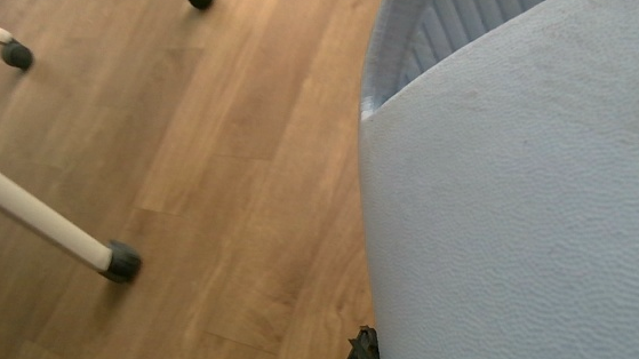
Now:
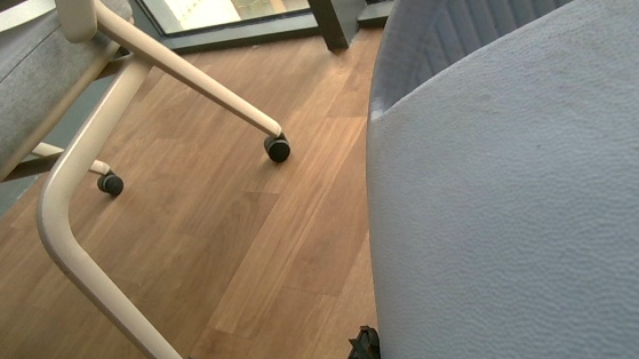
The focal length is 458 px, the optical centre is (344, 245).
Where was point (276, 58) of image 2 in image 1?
out of view
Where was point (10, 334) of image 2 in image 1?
out of view
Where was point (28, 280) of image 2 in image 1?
out of view
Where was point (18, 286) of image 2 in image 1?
out of view
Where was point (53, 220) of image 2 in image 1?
out of view
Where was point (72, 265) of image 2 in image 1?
out of view
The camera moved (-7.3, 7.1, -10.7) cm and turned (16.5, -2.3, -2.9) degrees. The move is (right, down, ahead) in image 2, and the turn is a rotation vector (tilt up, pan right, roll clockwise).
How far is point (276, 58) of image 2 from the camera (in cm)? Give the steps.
Same point in image 1: out of view, so can't triangulate
Depth by eye: about 130.8 cm
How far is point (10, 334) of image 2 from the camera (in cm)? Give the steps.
Same point in image 1: out of view, so can't triangulate
Depth by eye: about 105.3 cm
